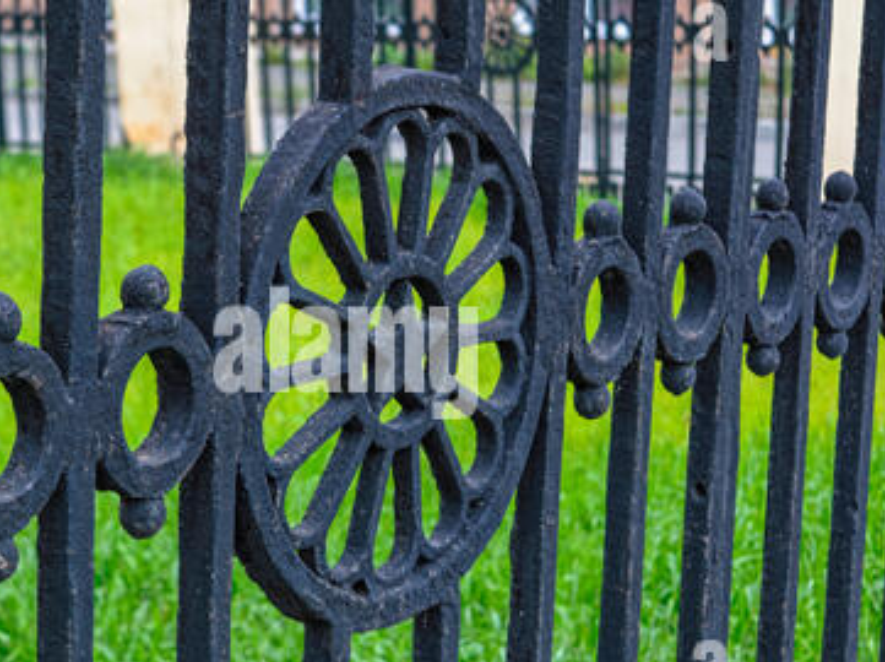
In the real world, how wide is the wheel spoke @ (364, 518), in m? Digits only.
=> 0.021
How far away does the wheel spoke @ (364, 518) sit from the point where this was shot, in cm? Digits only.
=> 204.4
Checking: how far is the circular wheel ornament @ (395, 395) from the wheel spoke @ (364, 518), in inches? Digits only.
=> 3.8
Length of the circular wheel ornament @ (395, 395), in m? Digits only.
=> 0.423
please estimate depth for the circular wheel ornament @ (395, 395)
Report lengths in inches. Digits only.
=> 80.7
